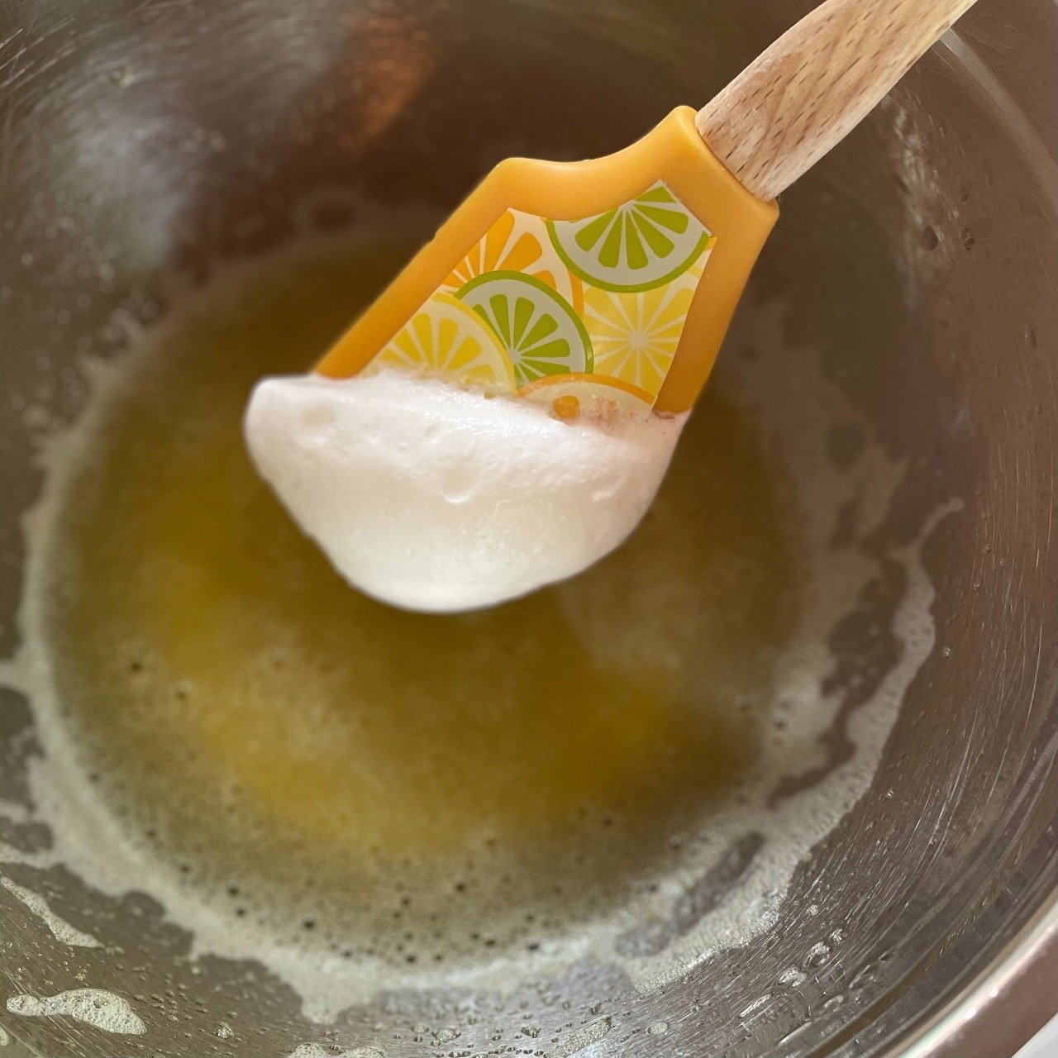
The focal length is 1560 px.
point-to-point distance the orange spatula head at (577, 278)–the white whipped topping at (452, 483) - 3.7 cm
